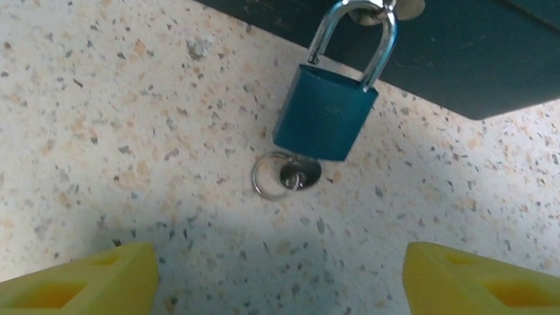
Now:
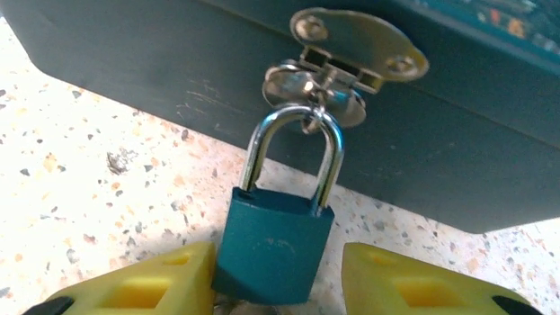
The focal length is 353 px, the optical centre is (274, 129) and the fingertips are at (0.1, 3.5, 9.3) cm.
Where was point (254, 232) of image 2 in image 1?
[316, 99]
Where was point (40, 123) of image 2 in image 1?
[124, 13]
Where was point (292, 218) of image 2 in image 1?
[346, 91]
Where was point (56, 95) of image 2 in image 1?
out of view
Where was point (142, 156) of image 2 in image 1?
[215, 45]
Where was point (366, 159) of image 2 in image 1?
[407, 51]
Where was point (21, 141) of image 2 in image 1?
[112, 29]
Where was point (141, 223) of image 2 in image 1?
[221, 101]
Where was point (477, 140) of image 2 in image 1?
[506, 33]
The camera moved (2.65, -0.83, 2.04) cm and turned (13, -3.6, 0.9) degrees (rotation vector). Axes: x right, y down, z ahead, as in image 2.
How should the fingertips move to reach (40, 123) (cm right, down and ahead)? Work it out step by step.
Match in image 1: (124, 13)
Lens distortion: small
Corrected for the turn = (124, 13) rotated by (-13, 3.6, -0.9) degrees = (155, 101)
Parallax in x = 155 − 40 = 115 px
Pixels from centre = 155 − 274 = -119 px
Depth = (focal length × move right − pixels from centre × move ahead) / parallax = (353 × 2.65 − (-119) × 2.04) / 115 = (935.45 − (-242.76)) / 115 = 1178.21 / 115 = 10.2 cm
Right of the camera = (x − centre x) × depth / focal length = (40 − 274) × 10.2 / 353 = -6.8 cm
Down from the camera = (y − centre y) × depth / focal length = (123 − 129) × 10.2 / 353 = -0.2 cm
From the fingertips = (right, down, depth) − fingertips = (-6.8, -0.2, 10.2) − (0.1, 3.5, 9.3) = (-6.9, -3.7, 0.9) cm
Between the fingers? no
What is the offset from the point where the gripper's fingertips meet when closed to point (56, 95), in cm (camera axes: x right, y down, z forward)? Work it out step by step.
Match in image 1: out of view, so can't triangulate
Estimated depth ≈ 10.5 cm
Right of the camera = (x − centre x) × depth / focal length = (56 − 274) × 10.5 / 353 = -6.5 cm
Down from the camera = (y − centre y) × depth / focal length = (95 − 129) × 10.5 / 353 = -1.0 cm
From the fingertips = (right, down, depth) − fingertips = (-6.5, -1.0, 10.5) − (0.1, 3.5, 9.3) = (-6.6, -4.5, 1.2) cm
Between the fingers? no
